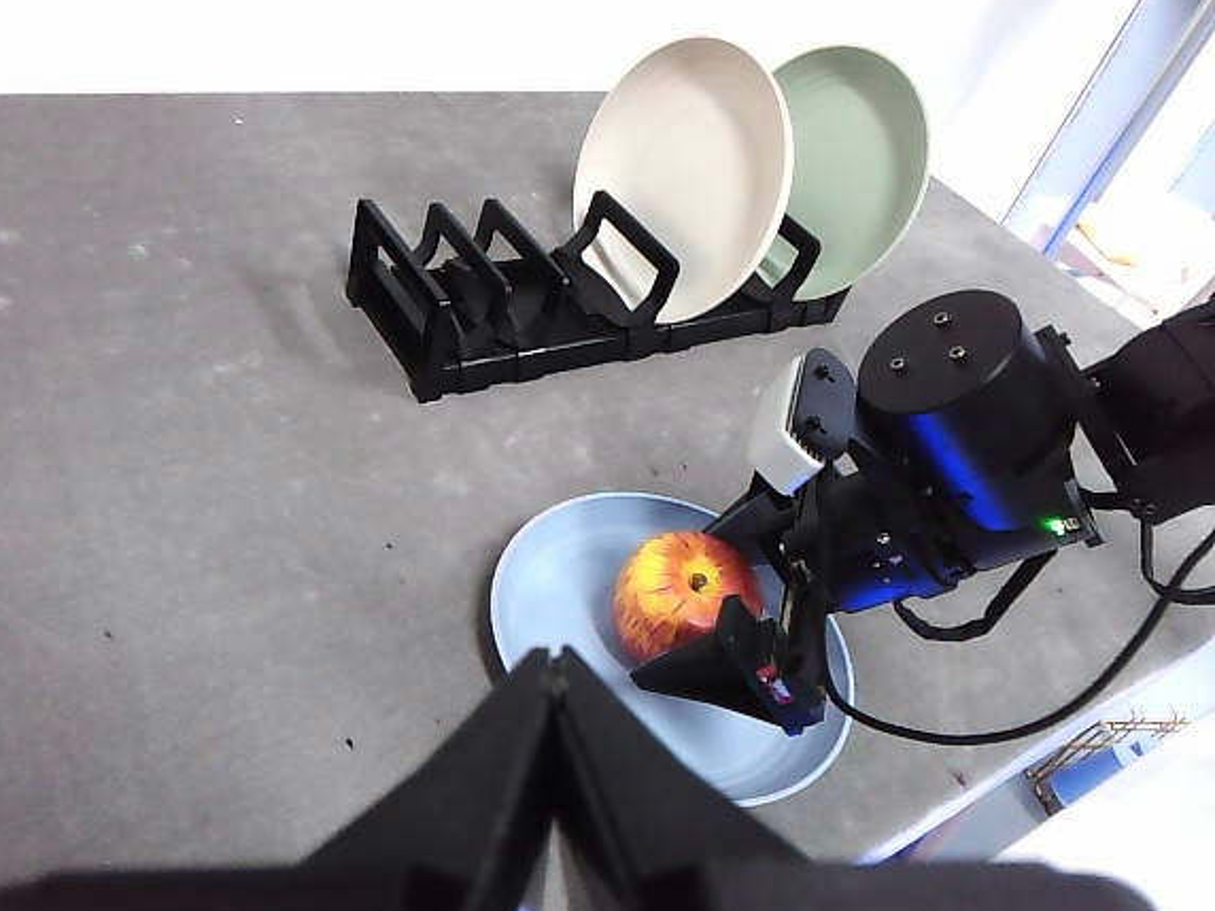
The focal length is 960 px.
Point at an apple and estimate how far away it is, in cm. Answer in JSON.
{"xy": [674, 582], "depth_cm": 47.5}
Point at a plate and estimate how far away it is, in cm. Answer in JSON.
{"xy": [689, 141], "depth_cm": 70.4}
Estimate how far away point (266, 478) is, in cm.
53.6
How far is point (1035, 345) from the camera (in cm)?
35.0
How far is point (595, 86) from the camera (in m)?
1.03
